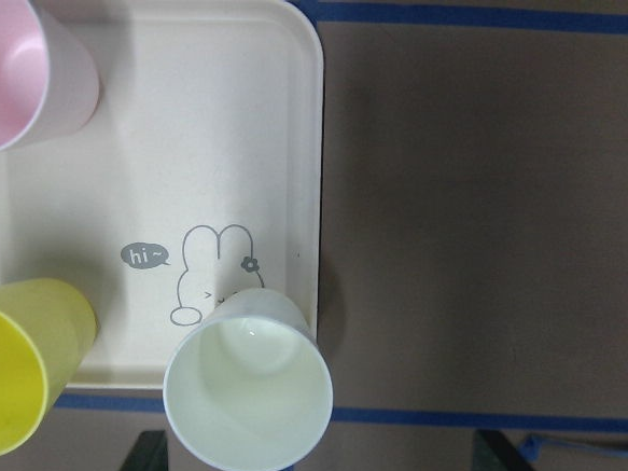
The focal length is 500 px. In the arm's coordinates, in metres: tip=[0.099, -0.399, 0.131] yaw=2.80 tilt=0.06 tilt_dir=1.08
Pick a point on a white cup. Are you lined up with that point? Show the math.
White cup: pixel (248, 392)
Where the gripper would land: (315, 358)
Error right in the picture ~ -0.037 m
Error up in the picture ~ -0.041 m
Picture right, in the arm's axes = (cos(yaw), sin(yaw)) = (cos(2.80), sin(2.80)) = (-0.942, 0.335)
Picture up, in the arm's axes = (-sin(yaw), cos(yaw)) = (-0.335, -0.942)
Move = error right * picture right + error up * picture up = -0.037 * (-0.942, 0.335) + (-0.041) * (-0.335, -0.942) = (0.049, 0.026) m
New position = tip + move = (0.099, -0.399) + (0.049, 0.026) = (0.148, -0.373) m
Length of the move = sqrt(0.049**2 + 0.026**2) = 0.055 m
Lined up (within 0.02 m)? 0.055 >= 0.02, so no
